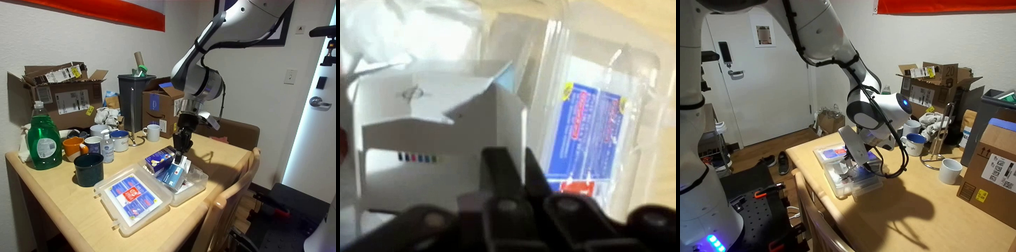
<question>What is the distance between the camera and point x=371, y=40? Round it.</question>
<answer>24 cm</answer>
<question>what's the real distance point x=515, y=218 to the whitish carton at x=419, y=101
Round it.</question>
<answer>7 cm</answer>
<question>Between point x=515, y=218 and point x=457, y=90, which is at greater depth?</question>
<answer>point x=457, y=90</answer>
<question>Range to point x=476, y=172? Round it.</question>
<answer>17 cm</answer>
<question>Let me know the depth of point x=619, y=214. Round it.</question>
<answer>42 cm</answer>
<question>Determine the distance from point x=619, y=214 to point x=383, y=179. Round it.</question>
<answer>28 cm</answer>
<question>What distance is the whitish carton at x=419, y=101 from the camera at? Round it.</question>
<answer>18 cm</answer>
